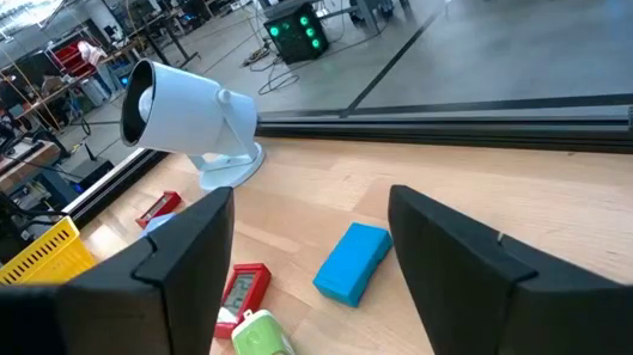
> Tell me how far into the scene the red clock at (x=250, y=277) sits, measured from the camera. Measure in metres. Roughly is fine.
0.33
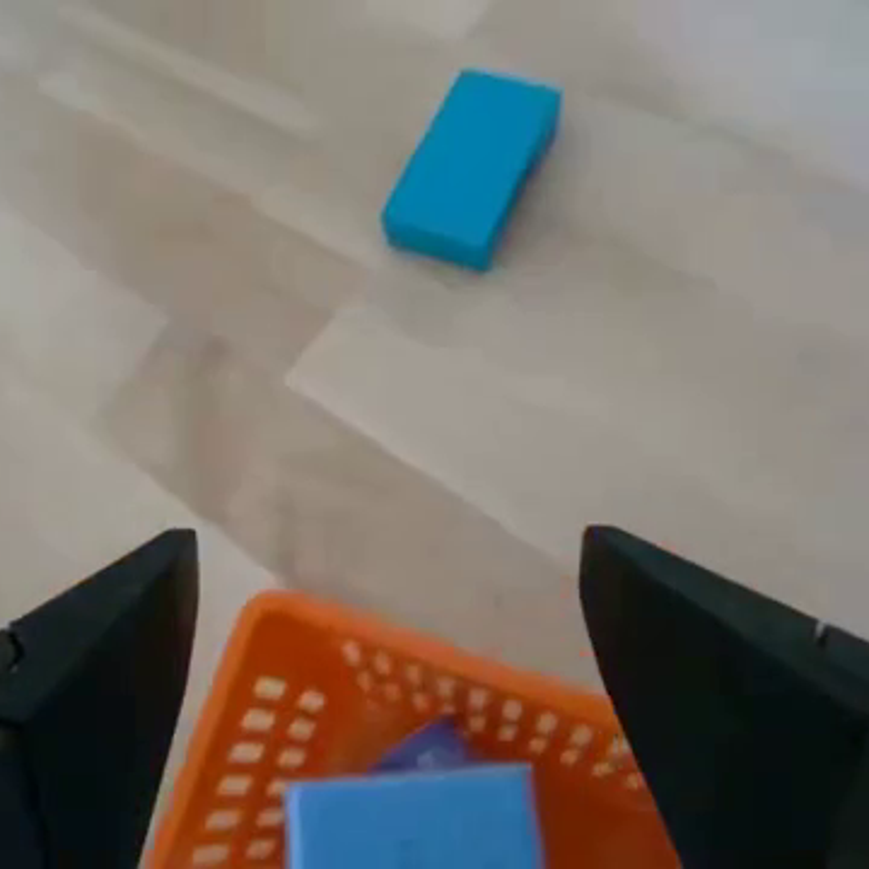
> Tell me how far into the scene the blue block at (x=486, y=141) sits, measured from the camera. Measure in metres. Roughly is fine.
0.24
